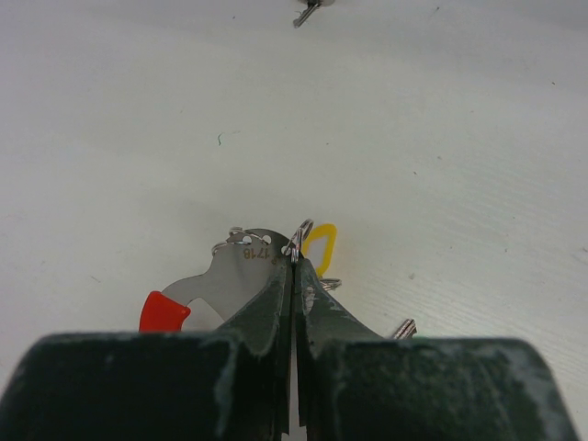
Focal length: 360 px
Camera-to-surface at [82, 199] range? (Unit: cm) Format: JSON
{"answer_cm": 24.6}
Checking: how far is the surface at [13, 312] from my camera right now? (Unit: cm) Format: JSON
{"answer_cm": 21.8}
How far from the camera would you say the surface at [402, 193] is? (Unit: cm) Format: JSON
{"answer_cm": 23.1}
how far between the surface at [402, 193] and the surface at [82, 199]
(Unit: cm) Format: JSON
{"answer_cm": 21.7}
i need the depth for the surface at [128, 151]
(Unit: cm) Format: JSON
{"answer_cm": 25.9}
